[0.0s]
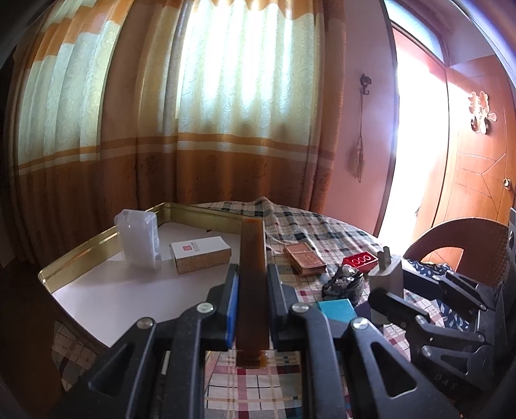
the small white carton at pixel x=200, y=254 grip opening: 1.7 in.
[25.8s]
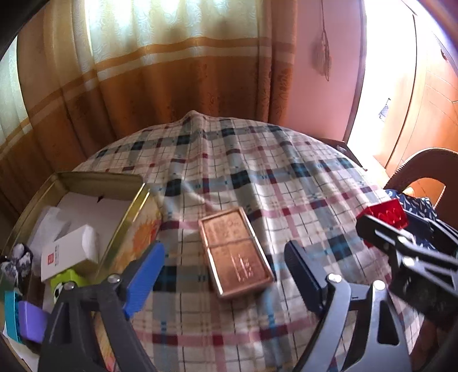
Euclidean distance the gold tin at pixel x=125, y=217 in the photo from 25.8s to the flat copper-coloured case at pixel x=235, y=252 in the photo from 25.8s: 3.3 in.
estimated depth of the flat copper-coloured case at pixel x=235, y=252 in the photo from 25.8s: 5.0 in.
